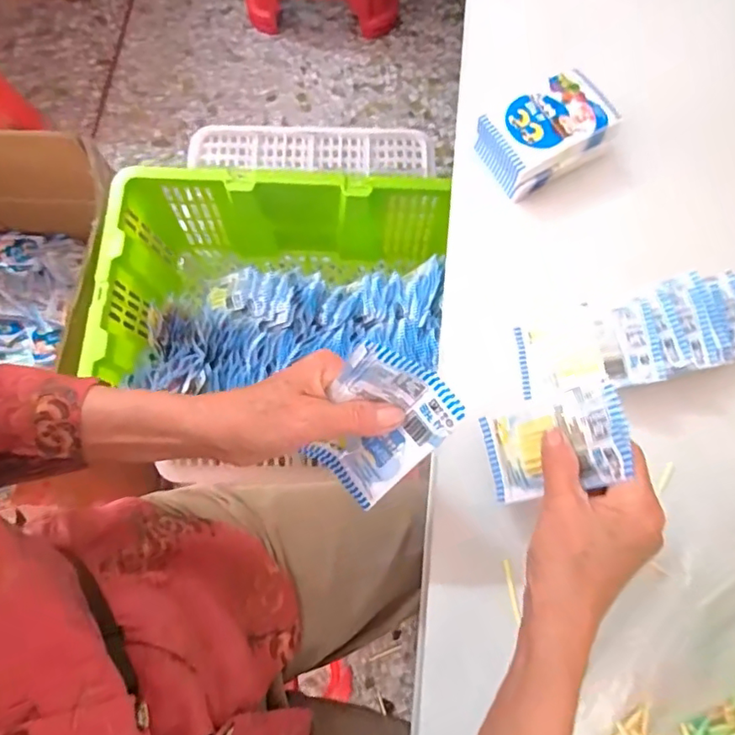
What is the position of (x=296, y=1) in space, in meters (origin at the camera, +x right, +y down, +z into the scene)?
(-0.171, -0.883, 1.304)

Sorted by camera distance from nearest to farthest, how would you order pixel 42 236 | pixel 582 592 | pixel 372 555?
pixel 582 592 → pixel 372 555 → pixel 42 236

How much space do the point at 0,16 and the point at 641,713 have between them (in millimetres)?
1848

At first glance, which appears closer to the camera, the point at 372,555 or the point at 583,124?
the point at 583,124

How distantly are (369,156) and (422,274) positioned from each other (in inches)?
11.61

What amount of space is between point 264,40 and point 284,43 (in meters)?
0.050

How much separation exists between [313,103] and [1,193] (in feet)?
2.365

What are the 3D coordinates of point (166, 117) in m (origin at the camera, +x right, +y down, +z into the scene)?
(-0.493, -0.613, 1.325)

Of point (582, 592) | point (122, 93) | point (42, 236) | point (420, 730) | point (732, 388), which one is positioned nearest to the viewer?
point (582, 592)

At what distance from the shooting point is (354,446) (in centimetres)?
36.6

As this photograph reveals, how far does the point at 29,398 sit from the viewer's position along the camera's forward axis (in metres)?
0.329

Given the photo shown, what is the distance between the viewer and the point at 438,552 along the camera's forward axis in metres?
0.420

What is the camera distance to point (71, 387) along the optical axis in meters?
0.339

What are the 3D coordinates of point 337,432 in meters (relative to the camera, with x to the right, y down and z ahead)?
(-0.018, 0.039, 0.327)

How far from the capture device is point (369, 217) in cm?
77.4

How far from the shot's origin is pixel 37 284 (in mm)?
1017

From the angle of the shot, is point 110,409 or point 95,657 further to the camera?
point 110,409

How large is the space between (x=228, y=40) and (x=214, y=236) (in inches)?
32.14

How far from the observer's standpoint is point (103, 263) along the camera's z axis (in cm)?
67.1

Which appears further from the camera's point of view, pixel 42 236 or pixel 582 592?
pixel 42 236

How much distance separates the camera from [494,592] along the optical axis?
15.91 inches

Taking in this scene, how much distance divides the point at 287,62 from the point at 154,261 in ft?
2.737

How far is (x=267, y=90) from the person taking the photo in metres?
1.321
